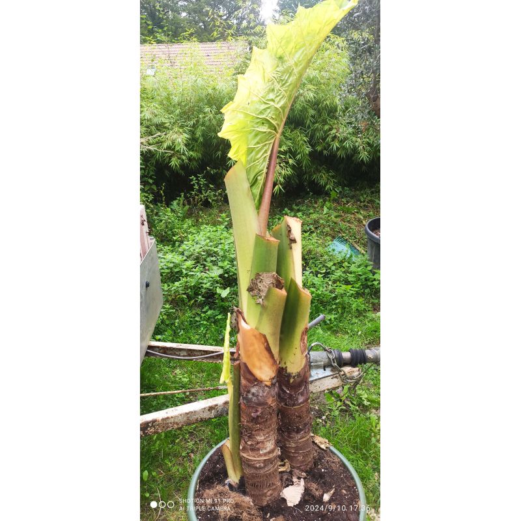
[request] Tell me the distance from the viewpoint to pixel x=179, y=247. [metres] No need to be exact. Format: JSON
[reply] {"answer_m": 4.3}
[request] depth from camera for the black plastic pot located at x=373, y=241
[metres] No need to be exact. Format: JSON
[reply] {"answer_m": 4.0}
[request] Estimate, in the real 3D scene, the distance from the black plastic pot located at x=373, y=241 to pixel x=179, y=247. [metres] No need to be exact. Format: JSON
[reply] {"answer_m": 1.2}
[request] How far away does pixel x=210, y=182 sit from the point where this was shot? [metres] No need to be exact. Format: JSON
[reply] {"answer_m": 4.0}
